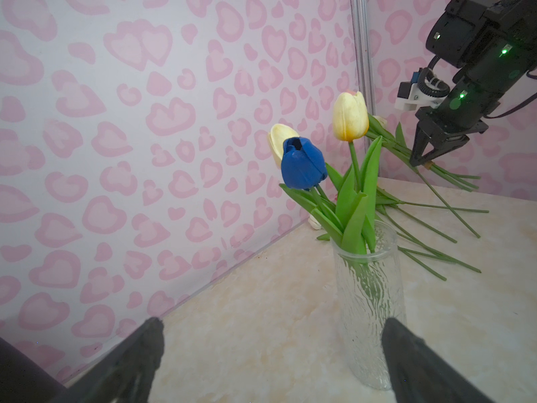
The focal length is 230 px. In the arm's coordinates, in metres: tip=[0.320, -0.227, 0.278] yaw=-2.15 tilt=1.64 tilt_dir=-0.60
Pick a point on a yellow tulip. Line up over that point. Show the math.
Yellow tulip: pixel (350, 123)
Where the gripper would land: below the image
Gap right in the image ~ 0.095 m
Gap up in the image ~ 0.159 m
Image right, in the arm's axes = (cos(yaw), sin(yaw)) = (cos(-2.15), sin(-2.15)) = (-0.547, -0.837)
Image up, in the arm's axes = (-sin(yaw), cos(yaw)) = (0.837, -0.547)
Move = gap right * image right + gap up * image up = 0.095 * (-0.547, -0.837) + 0.159 * (0.837, -0.547) = (0.081, -0.166) m
Goal = tip + move = (0.320, -0.227) + (0.081, -0.166) = (0.401, -0.393) m
Distance to move = sqrt(0.081**2 + (-0.166)**2) = 0.185 m
Lined up before the move (within 0.02 m)? 0.185 >= 0.02, so no
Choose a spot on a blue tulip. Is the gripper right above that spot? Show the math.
Blue tulip: pixel (303, 170)
Where the gripper would land: below the image
Gap right in the image ~ 0.038 m
Gap up in the image ~ 0.108 m
Image right, in the arm's axes = (cos(yaw), sin(yaw)) = (cos(-2.15), sin(-2.15)) = (-0.547, -0.837)
Image up, in the arm's axes = (-sin(yaw), cos(yaw)) = (0.837, -0.547)
Move = gap right * image right + gap up * image up = 0.038 * (-0.547, -0.837) + 0.108 * (0.837, -0.547) = (0.070, -0.091) m
Goal = tip + move = (0.320, -0.227) + (0.070, -0.091) = (0.390, -0.318) m
Distance to move = sqrt(0.070**2 + (-0.091)**2) = 0.115 m
Lined up (within 0.02 m)? 0.115 >= 0.02, so no
